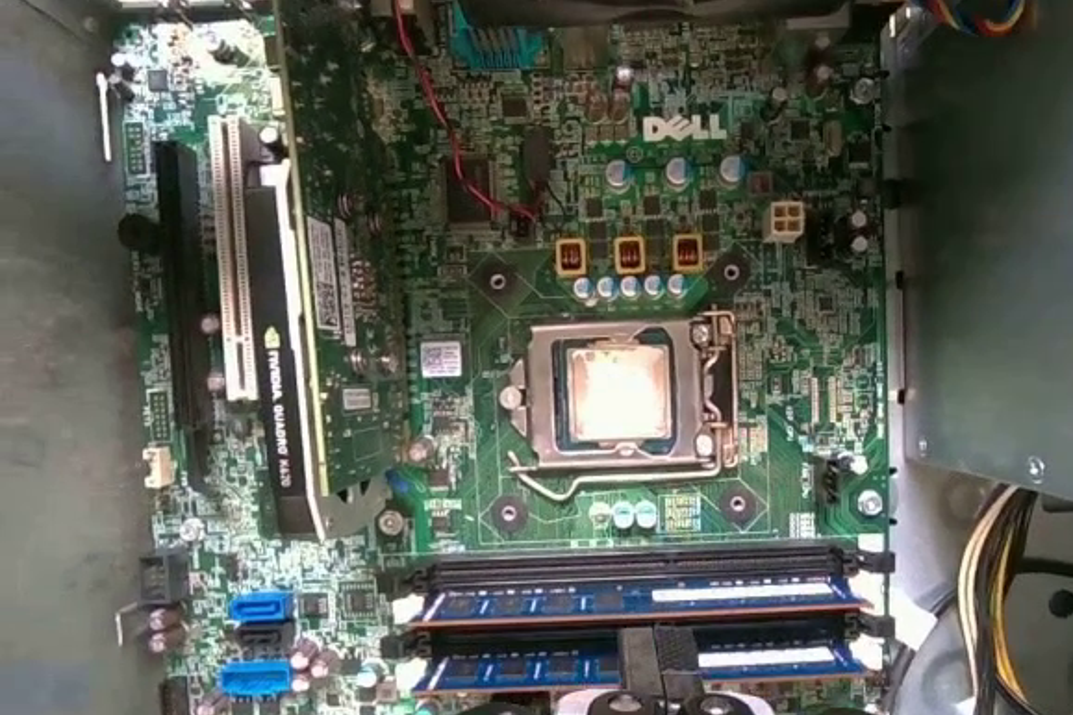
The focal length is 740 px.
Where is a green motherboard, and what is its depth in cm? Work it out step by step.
Pixel: (686, 173)
Edge pixels: (142, 372), (882, 345)
Size in the image = √((882 − 142)² + (372 − 345)²) = 740 px
Actual size ≈ 24.3 cm
Depth = focal length × actual size ÷ size in the image = 740 × 24.3 ÷ 740 = 24.3 cm
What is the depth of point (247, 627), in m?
0.24
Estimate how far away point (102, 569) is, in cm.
22.2
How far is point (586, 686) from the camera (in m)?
0.21
